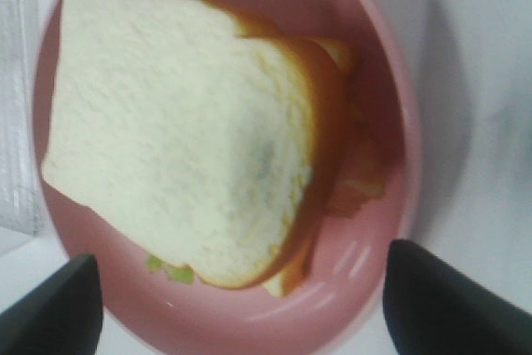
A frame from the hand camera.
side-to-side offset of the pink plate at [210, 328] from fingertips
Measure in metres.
left 0.010 m
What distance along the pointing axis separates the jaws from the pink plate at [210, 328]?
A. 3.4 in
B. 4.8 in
A
